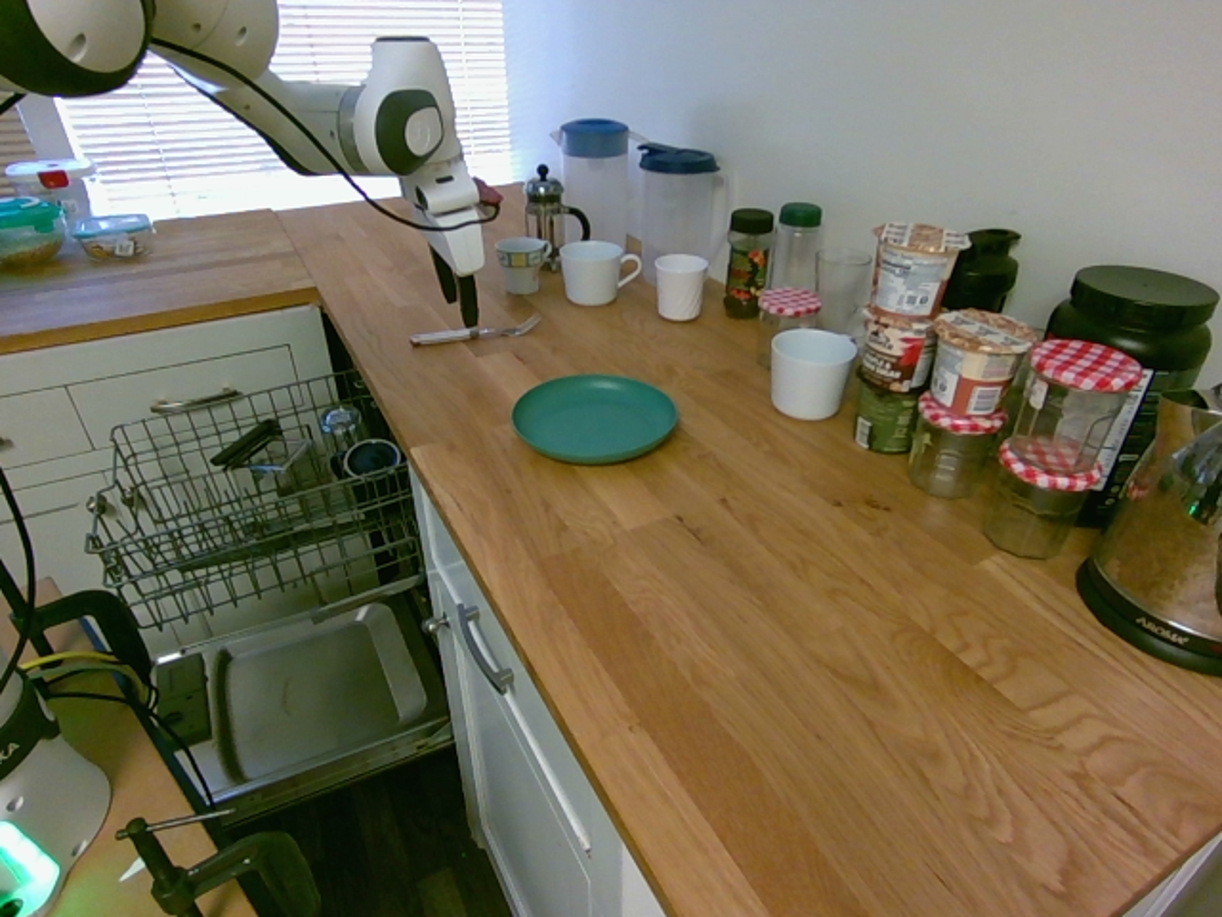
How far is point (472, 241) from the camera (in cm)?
89.9
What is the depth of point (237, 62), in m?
0.596
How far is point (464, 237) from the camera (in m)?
0.893
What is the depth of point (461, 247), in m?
0.896
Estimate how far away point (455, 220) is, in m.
0.883
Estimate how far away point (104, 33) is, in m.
0.432
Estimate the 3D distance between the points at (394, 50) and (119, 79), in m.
0.410
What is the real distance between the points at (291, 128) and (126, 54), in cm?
36.4
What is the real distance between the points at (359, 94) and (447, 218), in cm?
15.9
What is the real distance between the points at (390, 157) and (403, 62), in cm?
11.2
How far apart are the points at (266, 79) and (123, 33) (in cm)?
34.1
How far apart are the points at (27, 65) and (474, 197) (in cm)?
50.0
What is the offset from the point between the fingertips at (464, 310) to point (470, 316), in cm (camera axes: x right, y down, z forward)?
1.7, 1.7, -4.7
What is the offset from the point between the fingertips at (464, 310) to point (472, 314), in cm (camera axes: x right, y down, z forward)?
2.0, 1.5, -4.7
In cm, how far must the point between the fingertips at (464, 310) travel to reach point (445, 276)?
5.7
